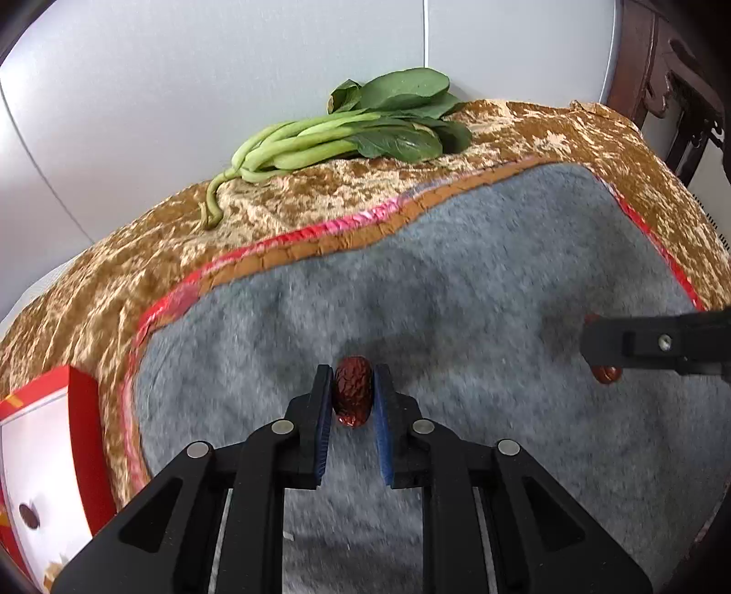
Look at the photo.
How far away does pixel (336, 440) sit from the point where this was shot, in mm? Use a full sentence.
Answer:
Measured from the camera, pixel (336, 440) is 112 mm away.
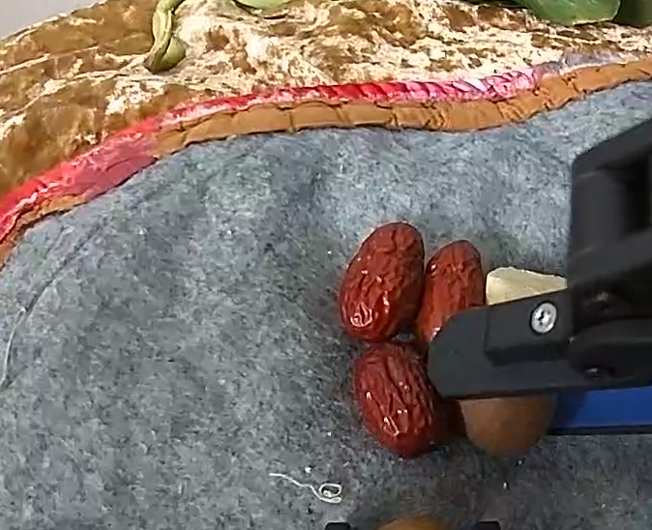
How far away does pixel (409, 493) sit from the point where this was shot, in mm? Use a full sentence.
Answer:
Measured from the camera, pixel (409, 493) is 119 mm away.
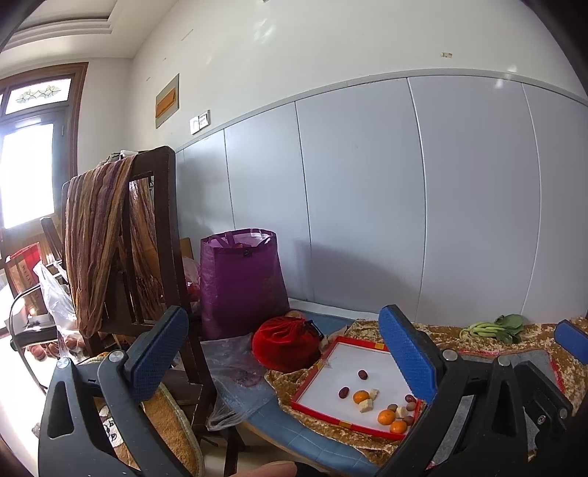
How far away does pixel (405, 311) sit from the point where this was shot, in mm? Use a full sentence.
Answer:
Measured from the camera, pixel (405, 311) is 625 mm away.
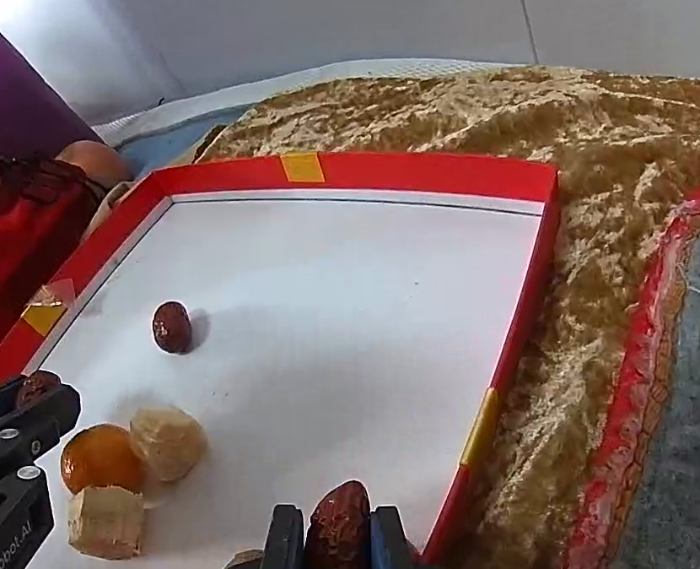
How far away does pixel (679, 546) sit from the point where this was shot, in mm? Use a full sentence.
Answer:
Measured from the camera, pixel (679, 546) is 110 mm away.
